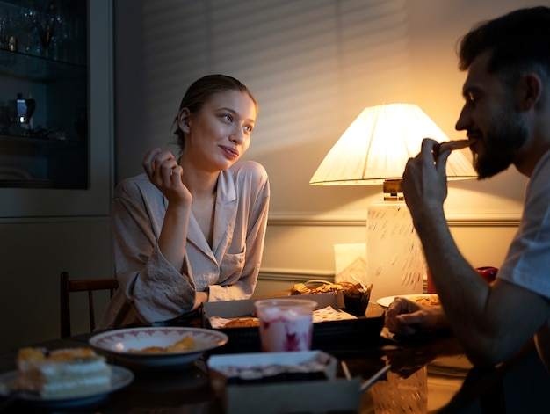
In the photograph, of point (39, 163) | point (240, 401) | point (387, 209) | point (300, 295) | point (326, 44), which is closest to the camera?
point (240, 401)

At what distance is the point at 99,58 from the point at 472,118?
6.82ft

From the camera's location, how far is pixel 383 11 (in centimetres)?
208

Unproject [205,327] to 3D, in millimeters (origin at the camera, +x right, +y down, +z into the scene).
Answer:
(-142, 245, 1187)

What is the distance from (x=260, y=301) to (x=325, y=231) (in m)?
1.28

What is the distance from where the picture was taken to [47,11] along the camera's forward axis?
2.67 metres

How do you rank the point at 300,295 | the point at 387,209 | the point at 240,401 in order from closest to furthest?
the point at 240,401, the point at 300,295, the point at 387,209

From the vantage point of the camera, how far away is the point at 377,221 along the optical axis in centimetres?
171

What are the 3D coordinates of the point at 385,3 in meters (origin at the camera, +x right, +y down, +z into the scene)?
(0.39, -0.72, 2.08)

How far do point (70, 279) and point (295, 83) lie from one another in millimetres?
1369

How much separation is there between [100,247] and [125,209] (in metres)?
1.25

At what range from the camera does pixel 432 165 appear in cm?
124

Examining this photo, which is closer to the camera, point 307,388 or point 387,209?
point 307,388

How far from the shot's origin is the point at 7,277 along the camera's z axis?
2.45m

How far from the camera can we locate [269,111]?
2.35m

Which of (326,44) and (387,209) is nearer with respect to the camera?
(387,209)

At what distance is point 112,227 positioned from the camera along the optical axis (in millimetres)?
1682

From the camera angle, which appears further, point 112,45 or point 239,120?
point 112,45

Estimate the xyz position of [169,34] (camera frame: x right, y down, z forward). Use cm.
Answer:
(-50, -81, 272)

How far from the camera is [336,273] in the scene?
1.94 m

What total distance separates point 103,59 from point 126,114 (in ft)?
0.95

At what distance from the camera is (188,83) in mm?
2645

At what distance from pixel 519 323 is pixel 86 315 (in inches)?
87.1
